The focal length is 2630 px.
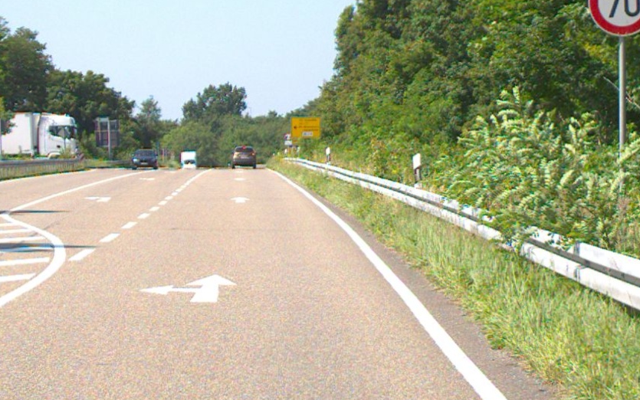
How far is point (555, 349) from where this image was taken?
17332 millimetres

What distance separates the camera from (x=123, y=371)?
17.4 metres

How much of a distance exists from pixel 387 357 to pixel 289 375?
59.1 inches

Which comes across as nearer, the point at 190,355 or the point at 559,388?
the point at 559,388

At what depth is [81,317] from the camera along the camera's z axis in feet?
73.5

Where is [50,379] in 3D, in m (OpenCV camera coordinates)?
(-1.71, 1.13, 16.64)

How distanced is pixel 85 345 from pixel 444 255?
1229cm

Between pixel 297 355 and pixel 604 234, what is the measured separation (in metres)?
2.44

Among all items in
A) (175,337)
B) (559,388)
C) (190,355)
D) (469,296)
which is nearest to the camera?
(559,388)

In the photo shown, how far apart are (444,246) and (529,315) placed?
456 inches

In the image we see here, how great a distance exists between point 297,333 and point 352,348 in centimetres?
133

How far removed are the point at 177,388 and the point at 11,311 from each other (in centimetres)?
735

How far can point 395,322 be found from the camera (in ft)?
72.9

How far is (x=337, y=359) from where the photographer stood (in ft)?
59.9

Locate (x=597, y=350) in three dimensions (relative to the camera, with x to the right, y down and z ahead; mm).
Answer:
(1698, 916, 16128)

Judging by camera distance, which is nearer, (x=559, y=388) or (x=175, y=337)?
(x=559, y=388)

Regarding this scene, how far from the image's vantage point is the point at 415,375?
56.2 feet

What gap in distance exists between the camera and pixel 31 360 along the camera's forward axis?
1801 centimetres

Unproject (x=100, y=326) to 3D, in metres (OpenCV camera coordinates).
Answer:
(-1.79, 1.03, 21.44)

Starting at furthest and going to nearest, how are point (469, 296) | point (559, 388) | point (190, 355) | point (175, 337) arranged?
point (469, 296)
point (175, 337)
point (190, 355)
point (559, 388)

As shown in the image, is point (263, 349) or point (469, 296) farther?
point (469, 296)

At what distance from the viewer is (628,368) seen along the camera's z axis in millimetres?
15039

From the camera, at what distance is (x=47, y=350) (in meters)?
18.8
